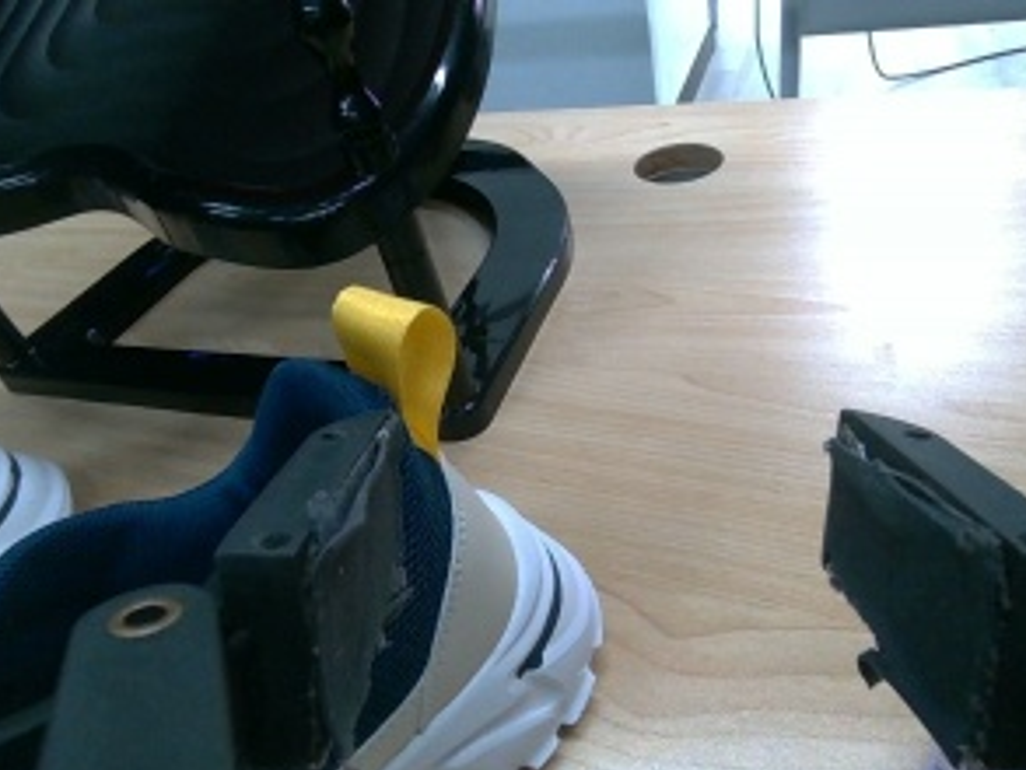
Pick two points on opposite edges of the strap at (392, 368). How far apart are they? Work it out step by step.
True size ~ 2.1 cm
Opposite edges: (349, 361), (449, 379)
Size in the image = sqrt((449 - 349)**2 + (379 - 361)**2) = 102 px
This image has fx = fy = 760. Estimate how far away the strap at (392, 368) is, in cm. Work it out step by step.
Distance = focal length * true size / size in the image = 760 * 2.1 / 102 = 15.6 cm
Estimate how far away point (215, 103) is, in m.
0.266
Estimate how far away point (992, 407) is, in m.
0.254
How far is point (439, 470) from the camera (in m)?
0.167
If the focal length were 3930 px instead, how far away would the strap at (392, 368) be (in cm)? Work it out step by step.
Distance = focal length * true size / size in the image = 3930 * 2.1 / 102 = 80.9 cm
